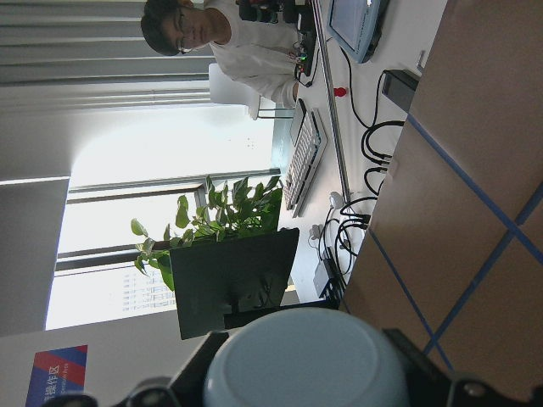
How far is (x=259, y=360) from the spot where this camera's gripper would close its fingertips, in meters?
0.047

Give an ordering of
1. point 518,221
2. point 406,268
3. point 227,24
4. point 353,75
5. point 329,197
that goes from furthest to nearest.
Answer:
point 227,24 > point 329,197 > point 353,75 > point 406,268 > point 518,221

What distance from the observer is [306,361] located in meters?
0.115

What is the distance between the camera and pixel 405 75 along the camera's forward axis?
0.694m

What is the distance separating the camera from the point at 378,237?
0.719 m

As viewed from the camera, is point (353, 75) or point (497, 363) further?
point (353, 75)

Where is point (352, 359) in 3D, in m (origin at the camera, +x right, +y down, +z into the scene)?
(0.023, 0.045, 0.114)

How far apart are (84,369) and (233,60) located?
197.6cm

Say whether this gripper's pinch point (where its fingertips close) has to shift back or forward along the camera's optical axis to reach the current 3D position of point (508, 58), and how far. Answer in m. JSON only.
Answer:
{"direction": "forward", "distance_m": 0.250}

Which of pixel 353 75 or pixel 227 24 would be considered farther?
pixel 227 24

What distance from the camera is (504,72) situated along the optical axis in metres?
0.417

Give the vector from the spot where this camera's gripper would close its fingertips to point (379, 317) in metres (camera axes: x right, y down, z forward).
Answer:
(0.190, 0.159, 0.589)

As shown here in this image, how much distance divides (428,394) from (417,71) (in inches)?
26.12

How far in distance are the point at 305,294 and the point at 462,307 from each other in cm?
94.1

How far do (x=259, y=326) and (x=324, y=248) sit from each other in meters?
1.070

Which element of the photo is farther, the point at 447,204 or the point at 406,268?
the point at 406,268

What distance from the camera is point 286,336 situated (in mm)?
126

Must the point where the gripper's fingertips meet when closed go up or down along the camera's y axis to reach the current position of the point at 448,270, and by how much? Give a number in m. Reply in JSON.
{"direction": "down", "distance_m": 0.034}

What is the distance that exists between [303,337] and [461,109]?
45.1cm

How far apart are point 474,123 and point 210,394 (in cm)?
46.4

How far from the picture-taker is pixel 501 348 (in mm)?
464

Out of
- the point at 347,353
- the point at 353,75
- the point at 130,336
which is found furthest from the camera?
the point at 130,336

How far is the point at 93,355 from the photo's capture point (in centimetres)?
238.8

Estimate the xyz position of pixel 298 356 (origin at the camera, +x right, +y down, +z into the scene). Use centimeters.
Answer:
(0.7, 4.5, 11.7)

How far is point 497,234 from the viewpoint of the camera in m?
0.451

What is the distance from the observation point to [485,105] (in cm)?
44.7

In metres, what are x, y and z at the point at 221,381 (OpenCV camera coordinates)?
(-0.014, 0.050, 0.111)
